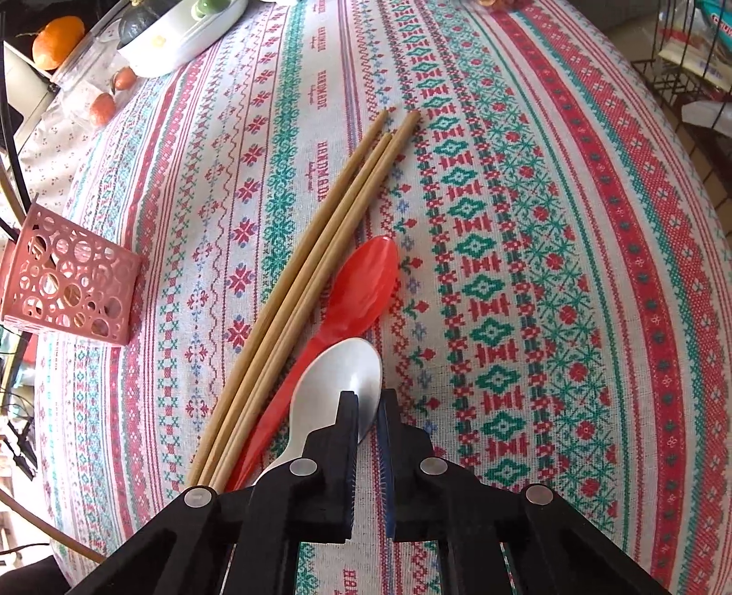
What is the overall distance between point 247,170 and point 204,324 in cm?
9.6

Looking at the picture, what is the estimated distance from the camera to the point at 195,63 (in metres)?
0.261

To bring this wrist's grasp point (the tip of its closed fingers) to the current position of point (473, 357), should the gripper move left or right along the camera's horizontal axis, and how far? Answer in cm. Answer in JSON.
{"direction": "right", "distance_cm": 3.9}

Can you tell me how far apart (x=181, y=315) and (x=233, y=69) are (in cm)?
22.4

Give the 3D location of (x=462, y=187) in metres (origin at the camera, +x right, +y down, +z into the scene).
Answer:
(0.042, -0.054, 0.141)

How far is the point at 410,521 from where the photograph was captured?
6.6 cm

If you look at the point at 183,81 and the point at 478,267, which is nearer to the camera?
the point at 478,267

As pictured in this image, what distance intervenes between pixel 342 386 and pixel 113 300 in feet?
0.578

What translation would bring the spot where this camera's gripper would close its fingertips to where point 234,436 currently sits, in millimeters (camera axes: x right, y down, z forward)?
(-61, 22, 8)

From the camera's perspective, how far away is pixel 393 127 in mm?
162

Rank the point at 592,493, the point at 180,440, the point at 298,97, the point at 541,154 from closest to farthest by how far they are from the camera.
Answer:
the point at 592,493 → the point at 541,154 → the point at 180,440 → the point at 298,97

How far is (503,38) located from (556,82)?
55mm

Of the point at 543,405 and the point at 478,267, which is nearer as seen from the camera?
the point at 543,405

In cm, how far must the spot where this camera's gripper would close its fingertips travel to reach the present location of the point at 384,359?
1.8

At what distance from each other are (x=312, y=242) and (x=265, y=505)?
11.9 cm

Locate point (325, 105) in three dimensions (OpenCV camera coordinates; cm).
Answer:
(-2.6, -12.5, 18.1)

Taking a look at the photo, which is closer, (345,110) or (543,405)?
(543,405)

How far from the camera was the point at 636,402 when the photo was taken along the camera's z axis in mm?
95

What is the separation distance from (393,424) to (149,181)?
0.269 metres

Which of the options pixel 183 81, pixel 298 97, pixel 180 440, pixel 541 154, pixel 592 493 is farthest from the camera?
pixel 183 81

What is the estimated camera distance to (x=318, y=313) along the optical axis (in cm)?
14.8

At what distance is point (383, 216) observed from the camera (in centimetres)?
15.0

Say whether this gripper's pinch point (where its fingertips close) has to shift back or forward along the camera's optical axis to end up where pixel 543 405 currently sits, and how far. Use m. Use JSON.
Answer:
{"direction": "back", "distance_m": 0.019}

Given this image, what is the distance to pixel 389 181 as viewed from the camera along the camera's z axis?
0.154 metres

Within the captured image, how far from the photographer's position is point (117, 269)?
0.186m

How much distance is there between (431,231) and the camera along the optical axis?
14.1 cm

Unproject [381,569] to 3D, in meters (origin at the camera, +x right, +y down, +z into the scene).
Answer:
(0.006, 0.109, 0.111)
